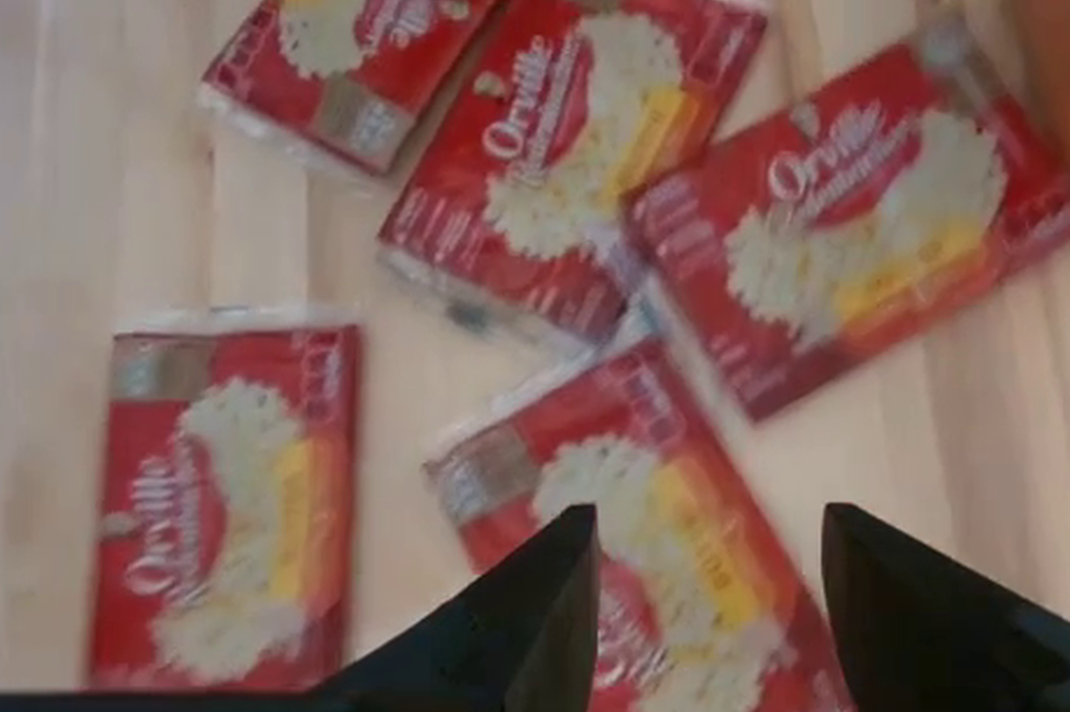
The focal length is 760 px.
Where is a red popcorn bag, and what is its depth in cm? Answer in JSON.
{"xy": [231, 417], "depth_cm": 30.0}
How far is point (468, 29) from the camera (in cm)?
32.2
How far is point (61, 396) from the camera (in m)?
0.323
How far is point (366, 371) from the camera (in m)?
0.311
